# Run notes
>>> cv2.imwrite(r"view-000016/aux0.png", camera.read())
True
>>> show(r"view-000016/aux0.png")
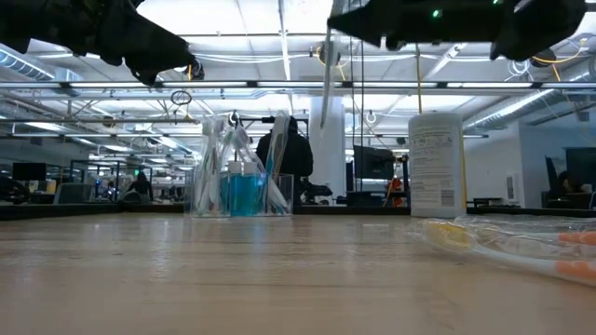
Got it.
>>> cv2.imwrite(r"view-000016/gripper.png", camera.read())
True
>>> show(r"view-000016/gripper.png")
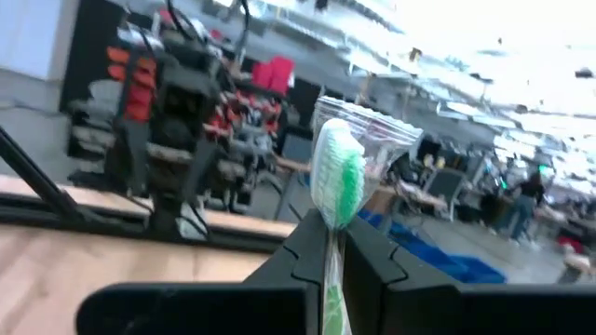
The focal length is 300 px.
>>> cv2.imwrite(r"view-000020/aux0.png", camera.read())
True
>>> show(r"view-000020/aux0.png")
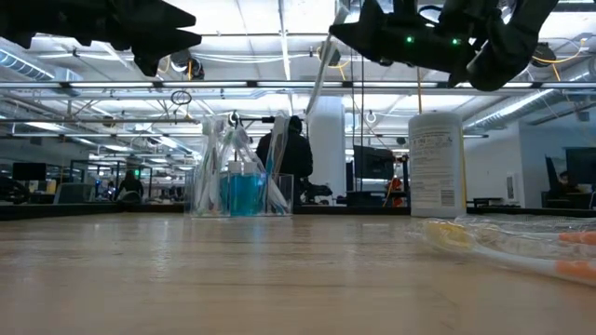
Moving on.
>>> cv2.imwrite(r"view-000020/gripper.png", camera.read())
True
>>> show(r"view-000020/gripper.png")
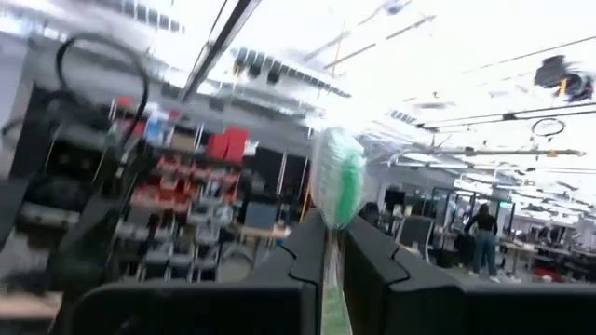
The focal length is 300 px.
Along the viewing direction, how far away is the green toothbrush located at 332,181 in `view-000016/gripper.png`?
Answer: Approx. 0.09 metres
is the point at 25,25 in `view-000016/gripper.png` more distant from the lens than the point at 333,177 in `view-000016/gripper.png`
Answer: Yes
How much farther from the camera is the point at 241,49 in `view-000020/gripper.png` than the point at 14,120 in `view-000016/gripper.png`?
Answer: 0.87 metres
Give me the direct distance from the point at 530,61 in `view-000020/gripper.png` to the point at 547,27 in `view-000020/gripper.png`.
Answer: Approx. 0.52 metres
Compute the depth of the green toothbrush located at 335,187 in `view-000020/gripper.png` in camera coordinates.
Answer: Approx. 0.09 metres
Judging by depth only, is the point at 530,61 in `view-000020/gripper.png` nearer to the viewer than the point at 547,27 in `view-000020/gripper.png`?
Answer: No
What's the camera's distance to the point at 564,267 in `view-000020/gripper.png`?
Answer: Approx. 4.86 metres
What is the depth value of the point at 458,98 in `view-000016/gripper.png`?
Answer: Approx. 5.14 metres
